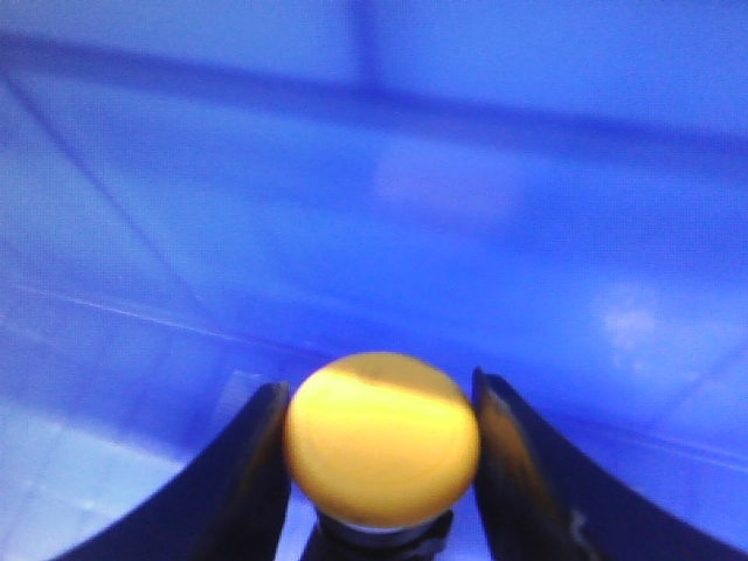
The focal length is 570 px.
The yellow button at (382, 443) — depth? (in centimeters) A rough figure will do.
10 centimeters

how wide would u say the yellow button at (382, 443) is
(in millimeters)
35 millimeters

